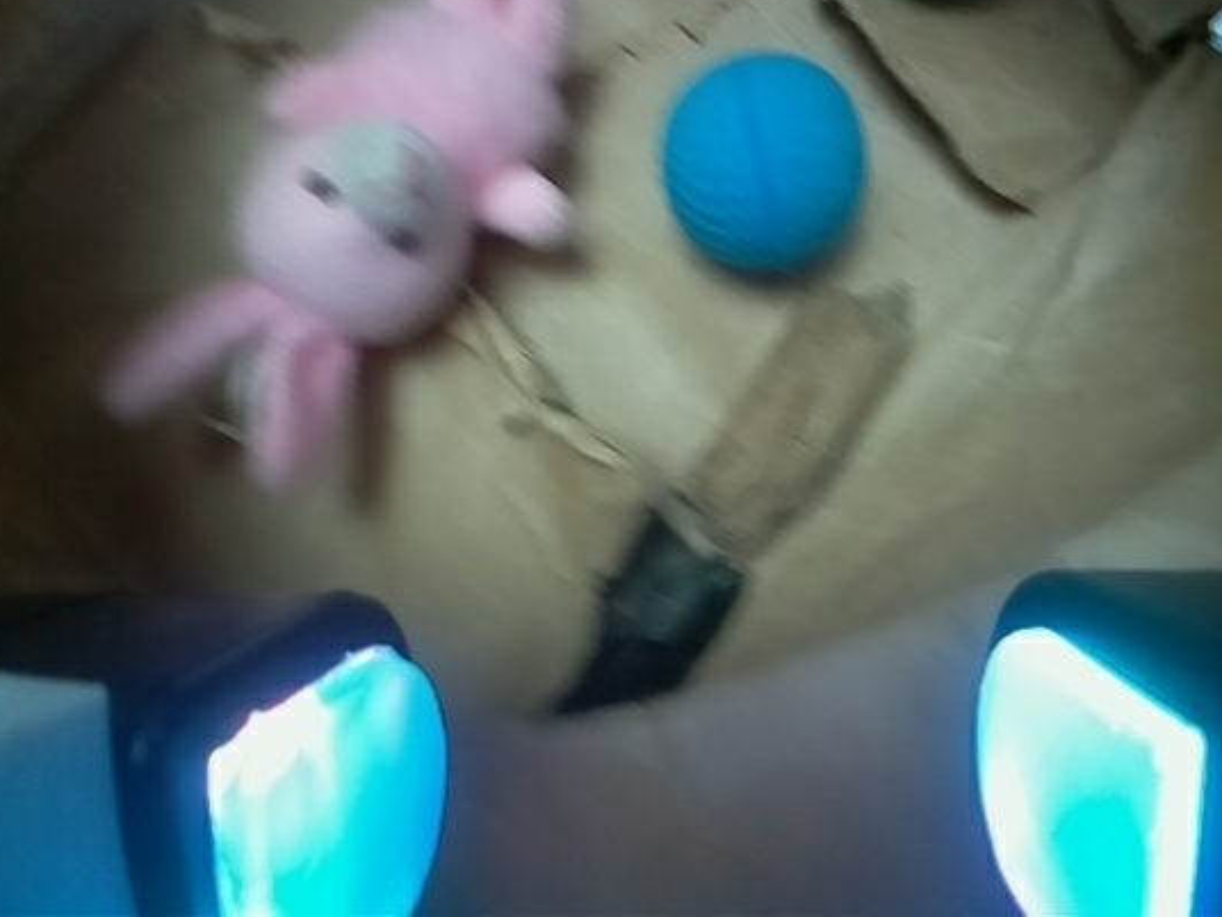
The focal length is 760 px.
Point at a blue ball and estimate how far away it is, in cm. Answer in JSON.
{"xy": [762, 147], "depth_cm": 13.0}
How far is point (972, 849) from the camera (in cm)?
14.4
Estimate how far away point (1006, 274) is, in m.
0.163
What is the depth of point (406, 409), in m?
0.145
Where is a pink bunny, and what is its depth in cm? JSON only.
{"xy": [411, 135], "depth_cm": 11.9}
